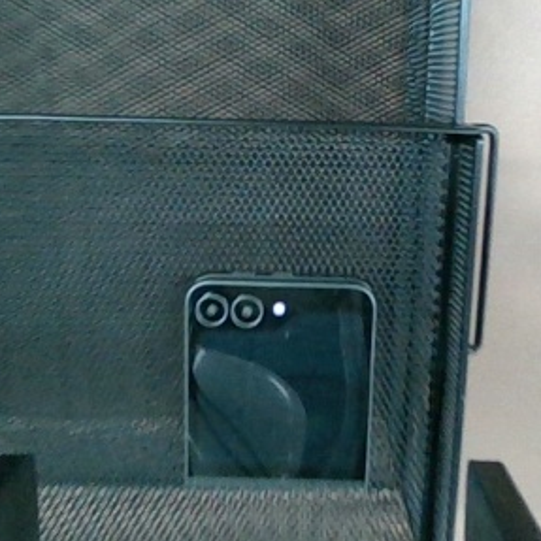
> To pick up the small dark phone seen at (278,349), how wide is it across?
Approx. 0.070 meters
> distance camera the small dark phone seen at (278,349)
Approx. 0.273 meters
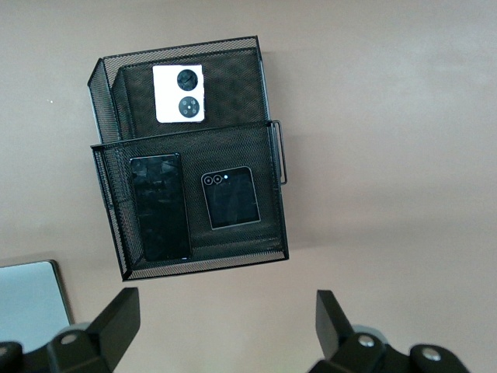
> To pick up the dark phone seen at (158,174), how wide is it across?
Approx. 0.068 meters
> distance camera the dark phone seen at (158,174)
Approx. 0.420 meters
